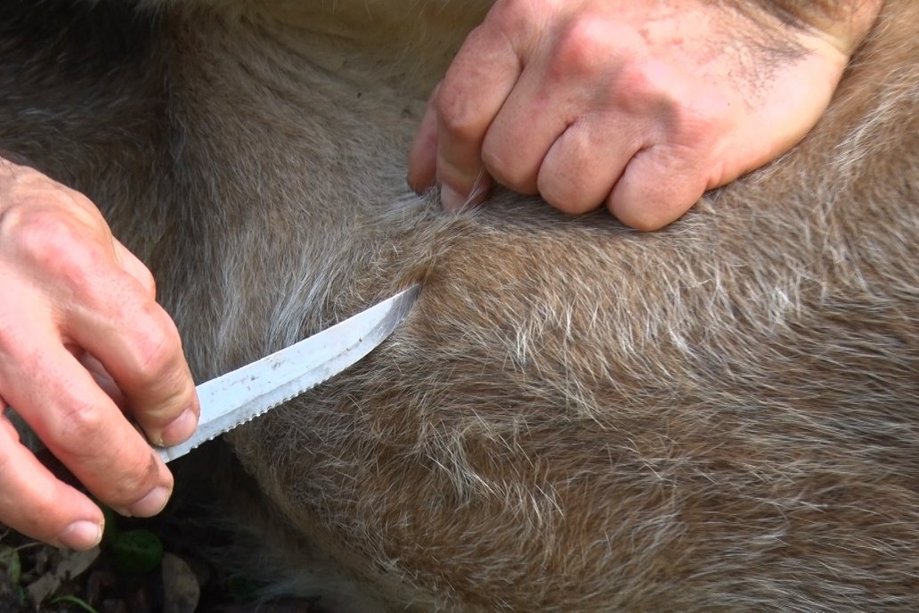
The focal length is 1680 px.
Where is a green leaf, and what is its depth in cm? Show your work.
Pixel: (136, 551)
Opposite edges: (109, 552), (162, 550)
Size in the image = √((162 − 109)² + (552 − 550)²) = 53 px
Physical size ≈ 2.3 cm
Depth = focal length × physical size / size in the image = 1680 × 2.3 / 53 = 72.9 cm
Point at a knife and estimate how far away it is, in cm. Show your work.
Pixel: (290, 371)
Opposite edges: (156, 448), (419, 290)
Size in the image = √((419 − 156)² + (448 − 290)²) = 307 px
Physical size ≈ 10.8 cm
Depth = focal length × physical size / size in the image = 1680 × 10.8 / 307 = 59.1 cm
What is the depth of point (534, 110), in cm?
59.2
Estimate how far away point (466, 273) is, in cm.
62.5
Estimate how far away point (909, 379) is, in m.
0.563
